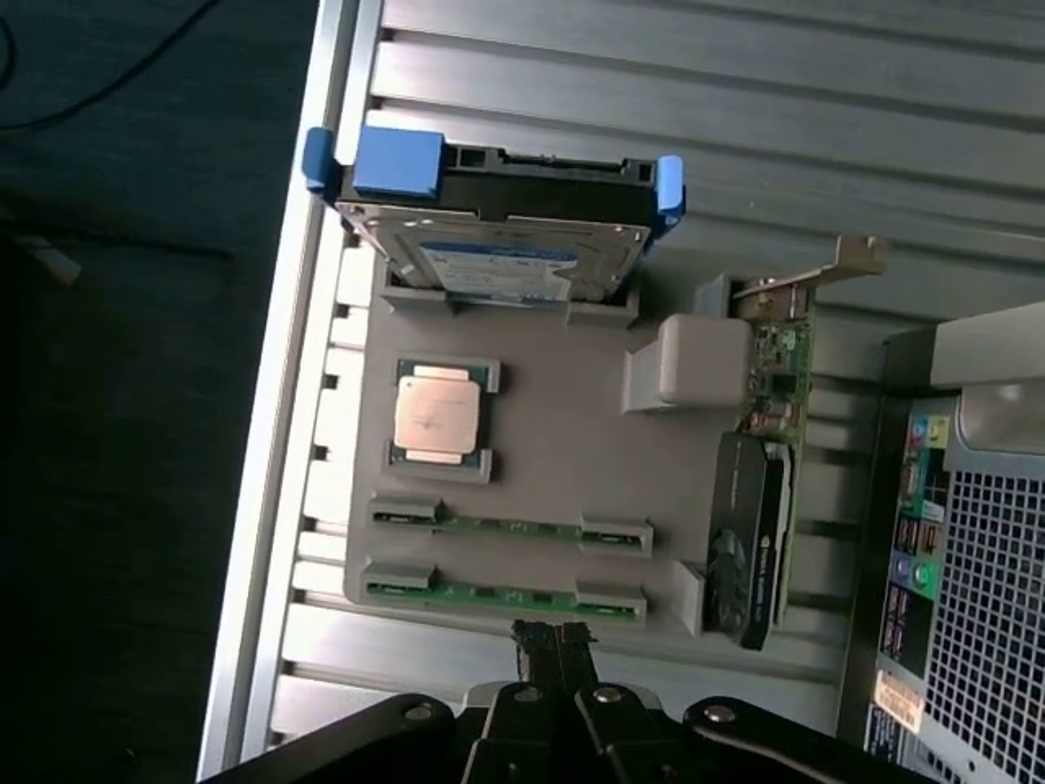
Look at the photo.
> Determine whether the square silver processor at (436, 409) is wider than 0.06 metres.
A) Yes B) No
B
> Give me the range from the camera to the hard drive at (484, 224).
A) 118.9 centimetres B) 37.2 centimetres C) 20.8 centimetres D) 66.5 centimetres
C
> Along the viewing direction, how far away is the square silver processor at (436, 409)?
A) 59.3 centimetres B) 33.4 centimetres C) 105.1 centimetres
B
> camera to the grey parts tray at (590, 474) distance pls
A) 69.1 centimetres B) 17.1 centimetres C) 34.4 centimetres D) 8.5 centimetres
C
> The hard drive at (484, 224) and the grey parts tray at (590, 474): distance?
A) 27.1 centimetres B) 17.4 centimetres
B
